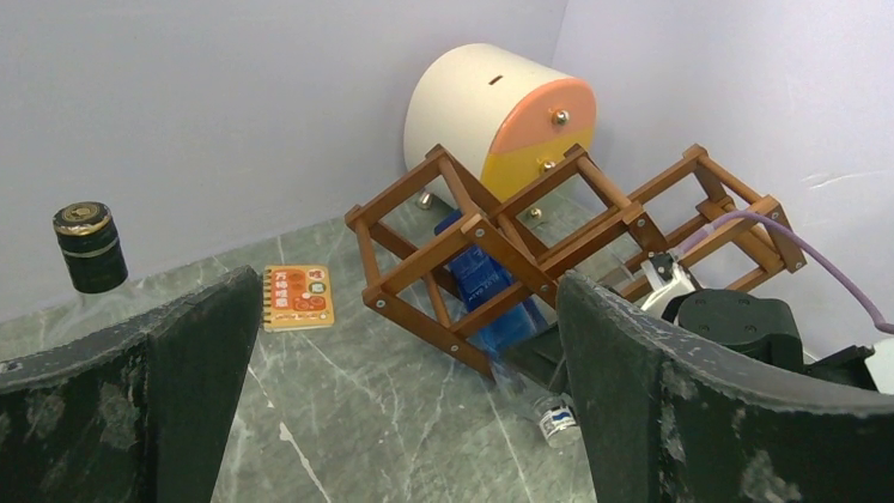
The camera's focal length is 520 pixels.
Is the horizontal gap from the bottle at (x=110, y=300) to the left edge bigger than half the image width?
Answer: no
Ignoring the half of the frame that the black cap at (x=81, y=222) is missing from, which half remains to look at, right or left?
Answer: left
Would pulling the black cap at (x=81, y=222) to the right bring it closer to the centre of the photo?
Answer: yes
